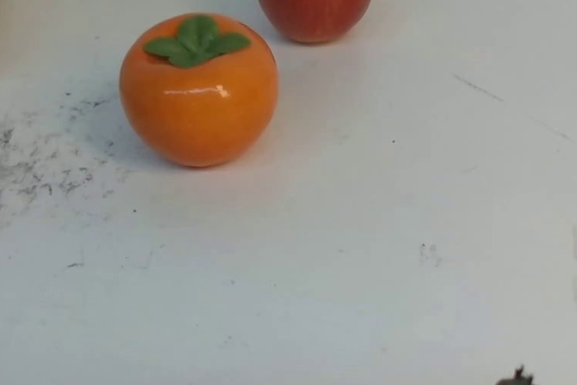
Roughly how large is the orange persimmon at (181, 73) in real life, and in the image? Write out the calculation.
True size ~ 8.0 cm
Opposite edges: (136, 40), (261, 132)
Size in pixels = sqrt((261 - 136)**2 + (132 - 40)**2) = 155 px
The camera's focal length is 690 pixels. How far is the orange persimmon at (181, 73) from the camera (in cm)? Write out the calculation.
Distance = focal length * true size / size in pixels = 690 * 8.0 / 155 = 35.6 cm
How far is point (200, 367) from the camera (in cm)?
27.5
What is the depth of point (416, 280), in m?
0.305
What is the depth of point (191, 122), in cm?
33.5
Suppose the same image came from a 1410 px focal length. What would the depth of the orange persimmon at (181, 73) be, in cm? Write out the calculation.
Distance = focal length * true size / size in pixels = 1410 * 8.0 / 155 = 72.8 cm
